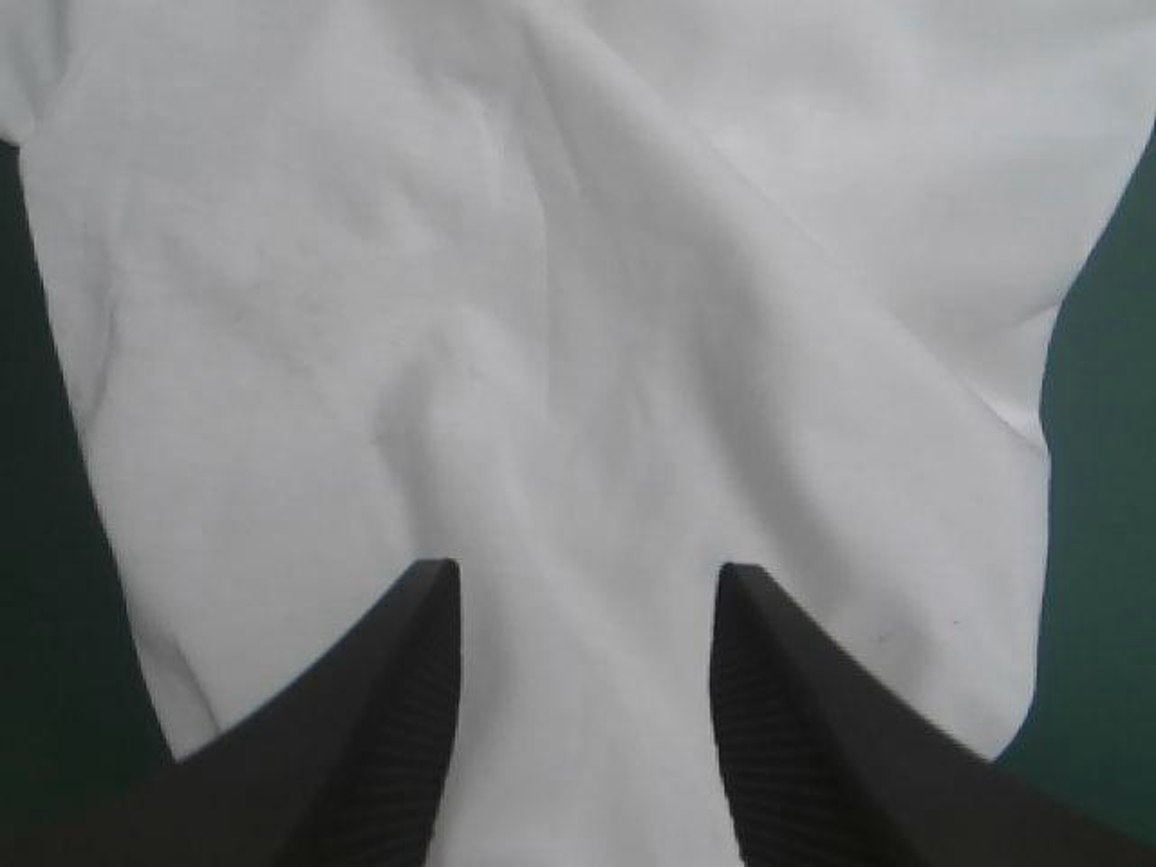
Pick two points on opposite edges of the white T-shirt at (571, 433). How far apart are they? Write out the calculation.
True size: about 24.7 cm
Edge pixels: (82, 433), (1041, 433)
Size in the image = 1041 - 82 = 959 px
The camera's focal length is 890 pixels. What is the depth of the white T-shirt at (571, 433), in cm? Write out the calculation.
Distance from the camera = focal length * true size / size in the image = 890 * 24.7 / 959 = 22.9 cm
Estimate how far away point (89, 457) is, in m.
0.236
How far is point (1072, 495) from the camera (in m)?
0.231
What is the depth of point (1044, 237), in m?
0.223
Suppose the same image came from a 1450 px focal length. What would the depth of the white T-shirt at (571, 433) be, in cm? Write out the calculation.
Distance from the camera = focal length * true size / size in the image = 1450 * 24.7 / 959 = 37.3 cm
